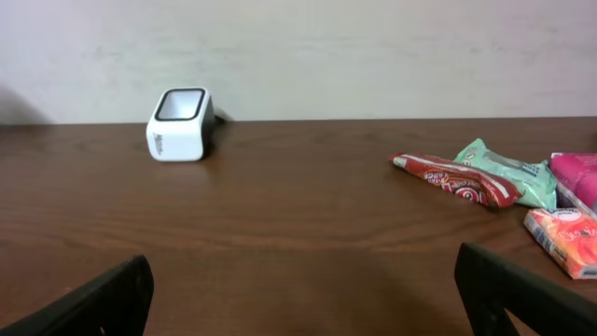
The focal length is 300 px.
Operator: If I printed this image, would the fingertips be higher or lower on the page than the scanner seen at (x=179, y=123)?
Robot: lower
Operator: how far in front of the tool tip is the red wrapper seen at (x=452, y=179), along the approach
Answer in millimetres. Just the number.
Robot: 272
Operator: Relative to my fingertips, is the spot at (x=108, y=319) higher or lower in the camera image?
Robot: lower
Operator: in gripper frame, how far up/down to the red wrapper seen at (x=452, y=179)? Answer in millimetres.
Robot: down by 103
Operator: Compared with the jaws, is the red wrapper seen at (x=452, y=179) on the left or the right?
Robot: right
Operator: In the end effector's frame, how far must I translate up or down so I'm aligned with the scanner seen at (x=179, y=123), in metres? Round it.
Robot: down by 0.06
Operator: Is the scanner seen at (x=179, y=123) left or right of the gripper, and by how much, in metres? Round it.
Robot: left by 0.18
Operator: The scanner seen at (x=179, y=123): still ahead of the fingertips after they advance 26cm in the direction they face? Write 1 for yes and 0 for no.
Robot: 1
